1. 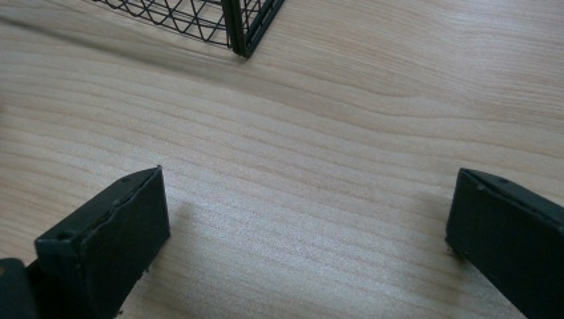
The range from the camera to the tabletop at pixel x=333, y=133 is 11.3 centimetres.
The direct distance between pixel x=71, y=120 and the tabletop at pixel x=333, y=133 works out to 10.5 centimetres.
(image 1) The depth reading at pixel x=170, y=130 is 11.4 centimetres.
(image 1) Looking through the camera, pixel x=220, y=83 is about 12.5 centimetres away.
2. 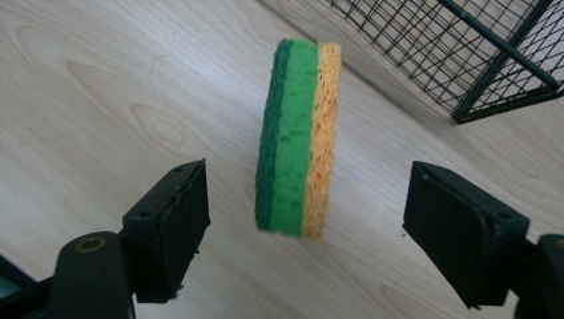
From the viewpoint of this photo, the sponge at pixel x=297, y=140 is 10.3 centimetres away.
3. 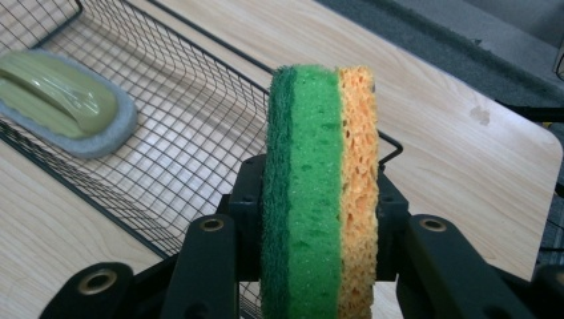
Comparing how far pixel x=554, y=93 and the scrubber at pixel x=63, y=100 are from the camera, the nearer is the scrubber at pixel x=63, y=100.
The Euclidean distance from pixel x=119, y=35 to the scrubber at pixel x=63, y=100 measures 12.0 centimetres.
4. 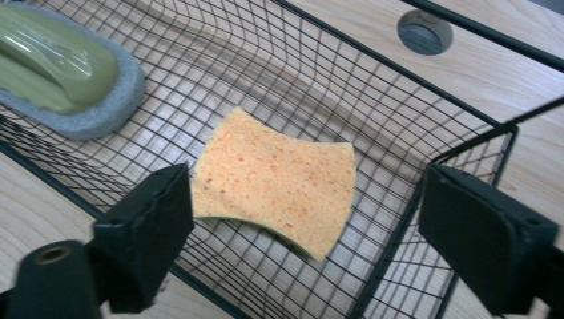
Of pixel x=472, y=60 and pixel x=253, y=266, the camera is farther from pixel x=472, y=60.
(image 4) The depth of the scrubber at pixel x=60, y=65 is 18.8 centimetres.
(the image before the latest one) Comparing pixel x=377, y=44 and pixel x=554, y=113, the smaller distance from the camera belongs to pixel x=377, y=44.
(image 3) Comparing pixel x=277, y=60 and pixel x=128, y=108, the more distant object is pixel x=277, y=60.
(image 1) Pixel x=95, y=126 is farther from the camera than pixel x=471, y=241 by 4.0 centimetres.
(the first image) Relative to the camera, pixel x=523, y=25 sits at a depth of 14.1 centimetres.
